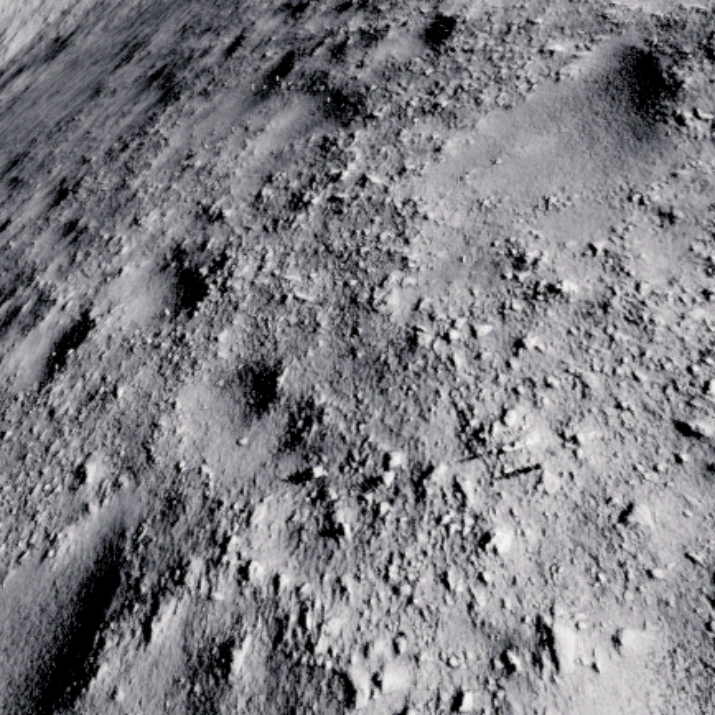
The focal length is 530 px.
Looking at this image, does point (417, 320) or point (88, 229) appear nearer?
point (417, 320)

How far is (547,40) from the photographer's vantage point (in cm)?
398

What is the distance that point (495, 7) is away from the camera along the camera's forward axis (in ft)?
15.6

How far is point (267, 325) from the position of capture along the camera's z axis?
311 cm

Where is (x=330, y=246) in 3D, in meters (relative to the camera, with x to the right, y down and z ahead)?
(-0.17, -0.69, 3.39)

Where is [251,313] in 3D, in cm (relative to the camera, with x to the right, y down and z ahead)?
(-64, -25, 326)

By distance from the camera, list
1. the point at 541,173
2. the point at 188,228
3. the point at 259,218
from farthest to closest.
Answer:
the point at 188,228 → the point at 259,218 → the point at 541,173

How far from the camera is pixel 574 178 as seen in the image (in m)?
2.86

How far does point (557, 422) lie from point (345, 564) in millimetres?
980

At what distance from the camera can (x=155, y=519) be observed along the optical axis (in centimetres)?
245

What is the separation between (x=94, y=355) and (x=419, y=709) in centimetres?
313

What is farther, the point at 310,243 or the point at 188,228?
the point at 188,228

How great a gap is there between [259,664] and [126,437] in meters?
1.61

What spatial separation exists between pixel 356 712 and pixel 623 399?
1454 millimetres

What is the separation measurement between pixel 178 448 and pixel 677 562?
2.23 m

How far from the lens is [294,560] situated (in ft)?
6.66

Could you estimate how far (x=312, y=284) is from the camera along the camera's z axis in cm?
320

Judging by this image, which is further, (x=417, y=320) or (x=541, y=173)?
(x=541, y=173)

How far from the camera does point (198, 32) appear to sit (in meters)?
9.95

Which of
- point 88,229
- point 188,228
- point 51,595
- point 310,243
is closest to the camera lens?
point 51,595

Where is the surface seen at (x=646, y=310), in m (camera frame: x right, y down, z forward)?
(1.21, -0.19, 2.18)

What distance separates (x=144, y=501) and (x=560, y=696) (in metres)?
1.99

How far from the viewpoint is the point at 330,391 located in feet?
8.36
